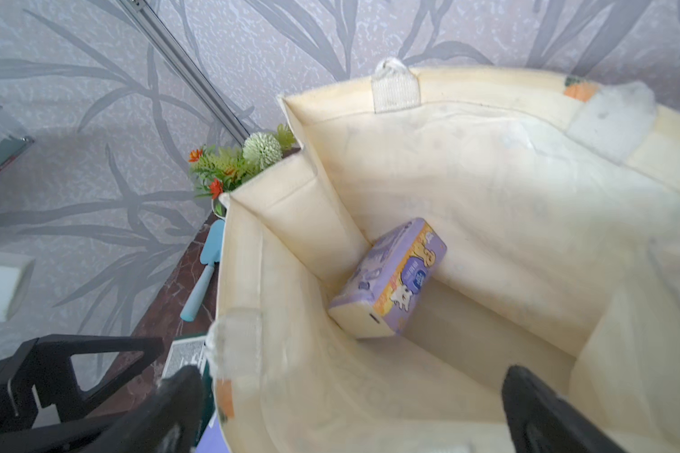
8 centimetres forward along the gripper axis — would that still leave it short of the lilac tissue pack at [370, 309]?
Yep.
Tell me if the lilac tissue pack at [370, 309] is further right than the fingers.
Yep.
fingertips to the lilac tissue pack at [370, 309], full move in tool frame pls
2.0 centimetres right, 14.2 centimetres down and 17.4 centimetres forward.
